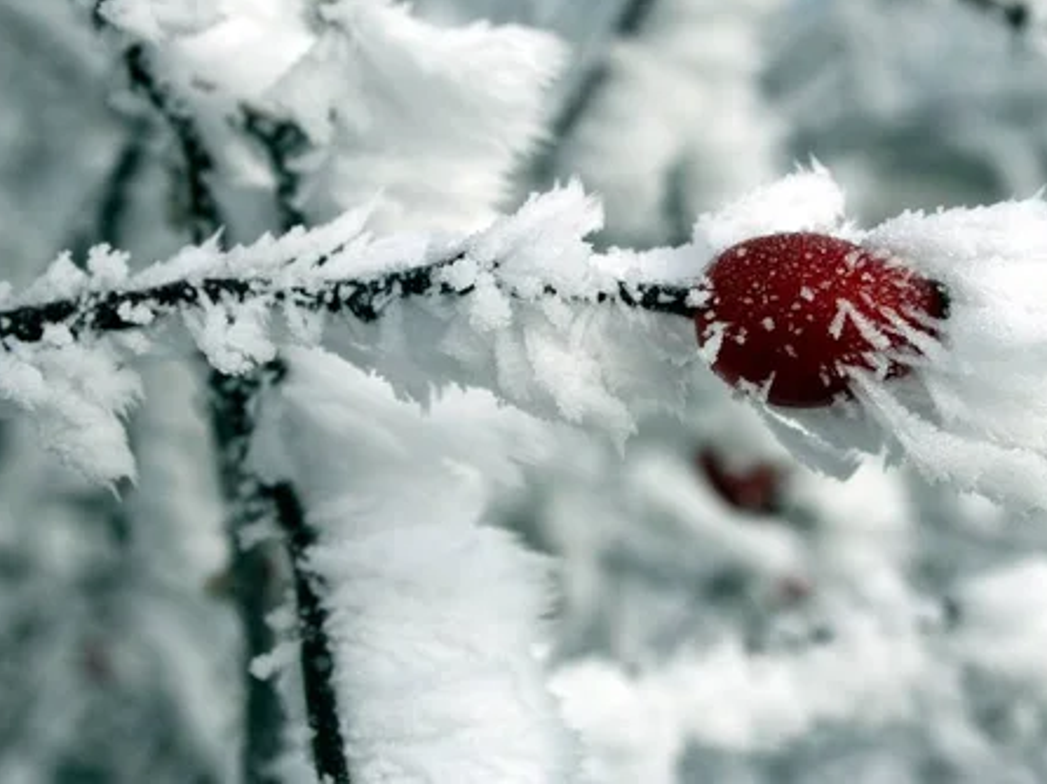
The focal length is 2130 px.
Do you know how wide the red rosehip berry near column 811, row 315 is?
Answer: 10 millimeters
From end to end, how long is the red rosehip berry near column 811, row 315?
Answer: 15 millimeters
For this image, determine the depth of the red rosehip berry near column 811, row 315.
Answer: 126 millimeters
